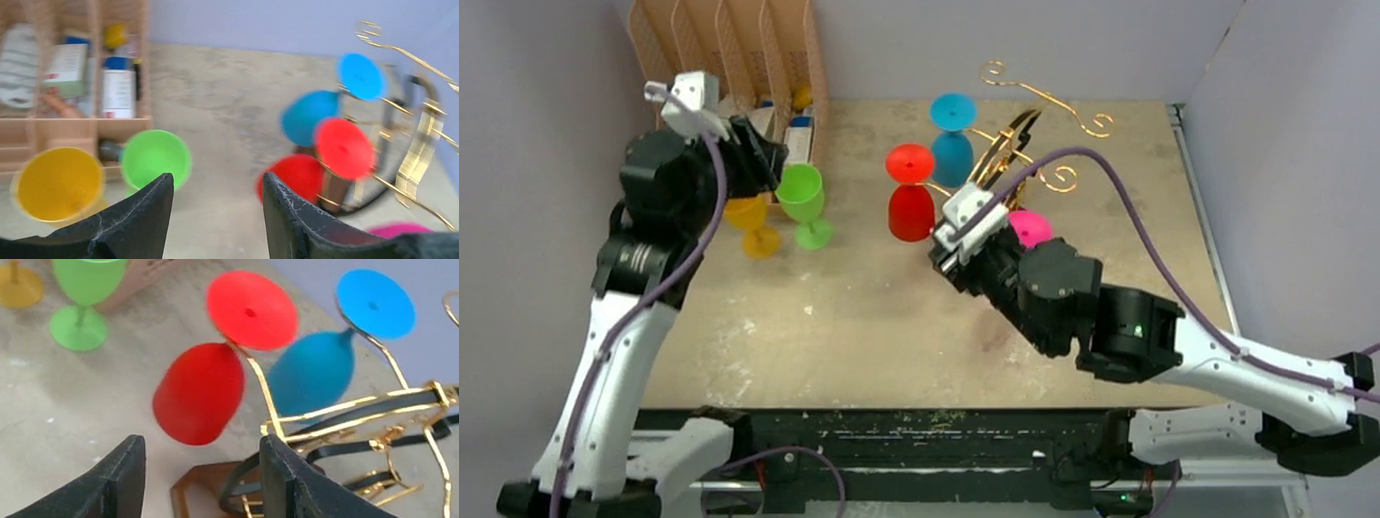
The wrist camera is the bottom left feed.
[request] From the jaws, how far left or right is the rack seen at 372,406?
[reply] Probably 12.0 cm right.
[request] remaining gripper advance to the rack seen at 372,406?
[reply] 11.5 cm or so.
